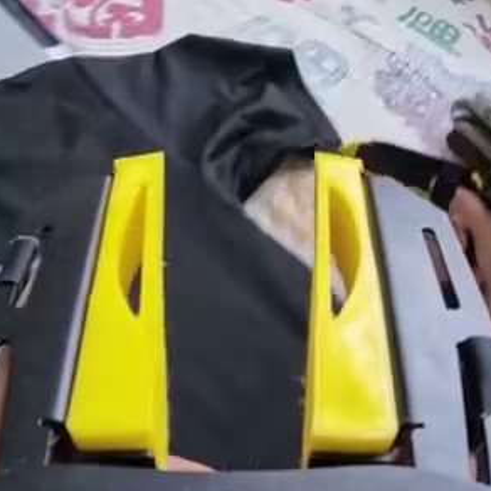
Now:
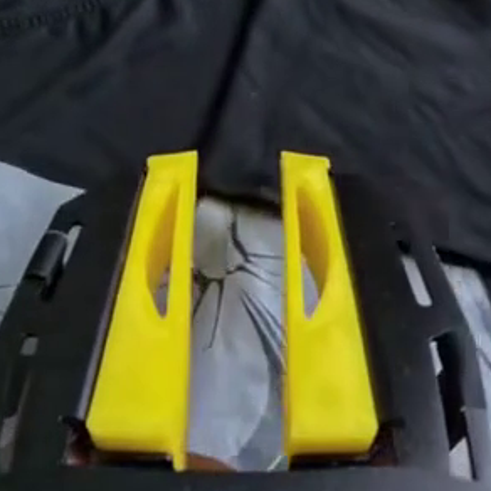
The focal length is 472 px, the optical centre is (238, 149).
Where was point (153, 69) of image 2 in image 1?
out of view
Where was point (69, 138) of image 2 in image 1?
out of view
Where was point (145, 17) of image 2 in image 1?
out of view
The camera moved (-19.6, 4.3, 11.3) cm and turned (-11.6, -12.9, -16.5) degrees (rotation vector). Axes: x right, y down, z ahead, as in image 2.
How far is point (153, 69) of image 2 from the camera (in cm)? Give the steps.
In image 1: out of view, so can't triangulate
Depth by eye ≈ 31.1 cm
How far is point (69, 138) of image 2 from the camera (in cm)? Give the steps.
In image 1: out of view, so can't triangulate
Depth by eye ≈ 28.1 cm
